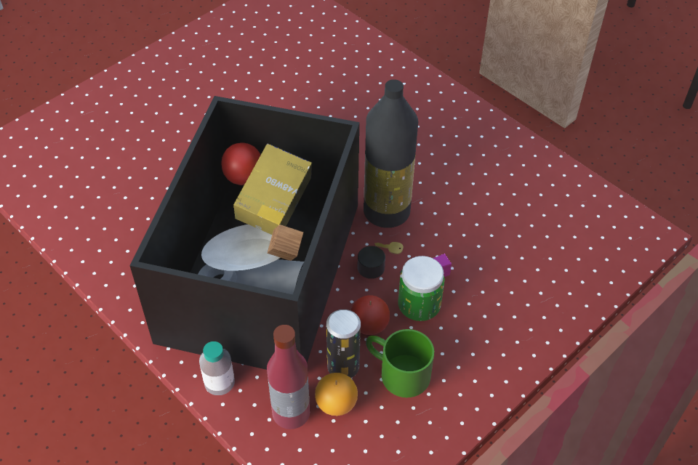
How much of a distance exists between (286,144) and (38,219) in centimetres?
48.9

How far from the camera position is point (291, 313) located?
138.5 cm

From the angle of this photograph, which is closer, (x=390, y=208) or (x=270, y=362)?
(x=270, y=362)

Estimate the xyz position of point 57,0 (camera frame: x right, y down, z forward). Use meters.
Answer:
(-1.066, -0.848, 3.414)

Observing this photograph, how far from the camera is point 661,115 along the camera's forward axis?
3.056 metres

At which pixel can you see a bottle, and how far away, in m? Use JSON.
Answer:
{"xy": [288, 381], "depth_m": 1.357}

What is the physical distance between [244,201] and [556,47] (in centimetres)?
161.0

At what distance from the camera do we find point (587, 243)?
1.705 metres

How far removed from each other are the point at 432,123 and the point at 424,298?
490 mm

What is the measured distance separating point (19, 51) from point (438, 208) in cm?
206.2

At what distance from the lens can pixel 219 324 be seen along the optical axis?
57.54 inches

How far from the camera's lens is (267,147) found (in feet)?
5.181

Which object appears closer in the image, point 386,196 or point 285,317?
point 285,317

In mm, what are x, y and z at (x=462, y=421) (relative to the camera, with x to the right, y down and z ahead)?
(179, 300, 1479)

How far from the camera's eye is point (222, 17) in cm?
210.3

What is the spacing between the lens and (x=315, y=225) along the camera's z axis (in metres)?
1.724

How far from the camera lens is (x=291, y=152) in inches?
65.90

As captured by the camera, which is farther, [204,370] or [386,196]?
[386,196]
